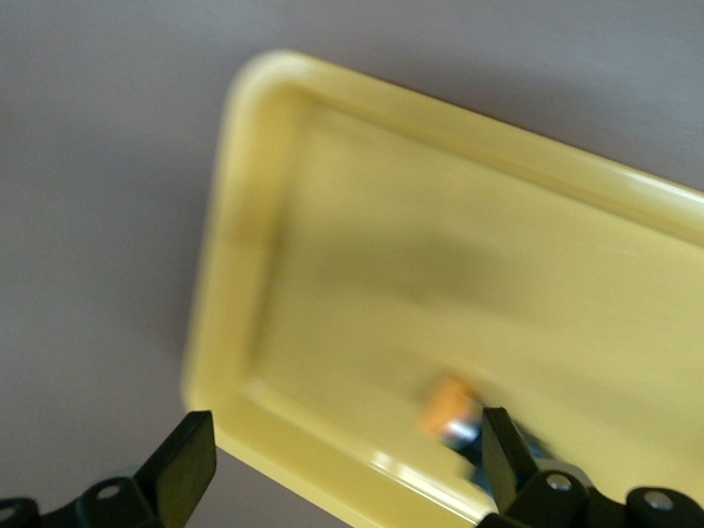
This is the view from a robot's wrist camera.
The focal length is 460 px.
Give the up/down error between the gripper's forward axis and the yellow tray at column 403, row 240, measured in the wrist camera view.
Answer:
Up: 5.5 cm.
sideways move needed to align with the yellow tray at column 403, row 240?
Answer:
Right: 2.5 cm.
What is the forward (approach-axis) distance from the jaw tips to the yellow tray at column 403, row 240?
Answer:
Approximately 9.4 cm.
